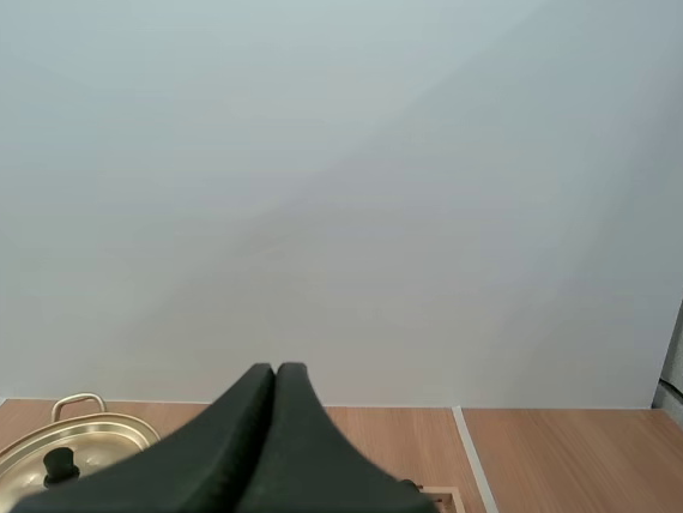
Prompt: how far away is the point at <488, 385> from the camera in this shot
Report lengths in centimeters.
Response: Roughly 60.1 cm.

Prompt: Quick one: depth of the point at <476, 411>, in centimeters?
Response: Roughly 60.6 cm.

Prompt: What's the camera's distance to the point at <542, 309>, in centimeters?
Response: Roughly 56.2 cm.

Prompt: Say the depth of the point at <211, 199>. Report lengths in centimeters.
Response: Roughly 51.1 cm.

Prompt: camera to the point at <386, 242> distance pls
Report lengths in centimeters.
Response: Roughly 53.0 cm.

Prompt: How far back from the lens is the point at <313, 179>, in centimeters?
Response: Roughly 50.3 cm.

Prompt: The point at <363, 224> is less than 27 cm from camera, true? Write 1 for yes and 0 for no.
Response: 0

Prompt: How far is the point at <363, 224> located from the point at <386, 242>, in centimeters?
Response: Roughly 3.4 cm.

